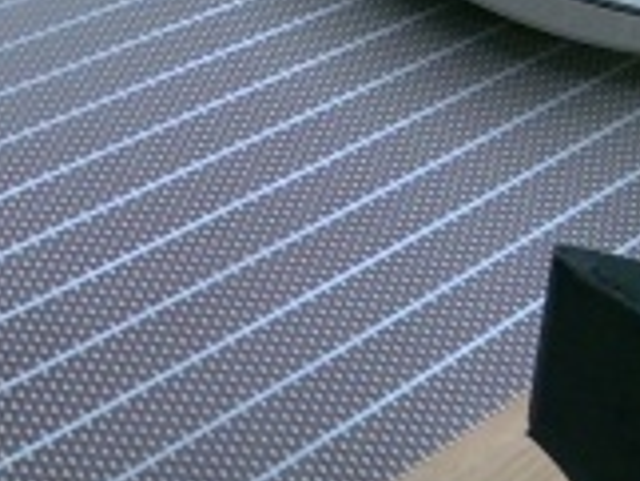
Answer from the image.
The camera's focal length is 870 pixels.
A string stretched from point (145, 423) to the striped placemat at (212, 176) would measure 58 mm.
From point (125, 180) to point (17, 73) it is 38 mm.
Of point (37, 447) and the striped placemat at (212, 176), nearest the camera position is point (37, 447).
The 3D distance between point (109, 196) and point (212, 300) comes to 32 mm.
From where the picture was taken, point (192, 149) is about 189 mm away.
In camera coordinates, point (145, 423) has a depth of 152 mm.
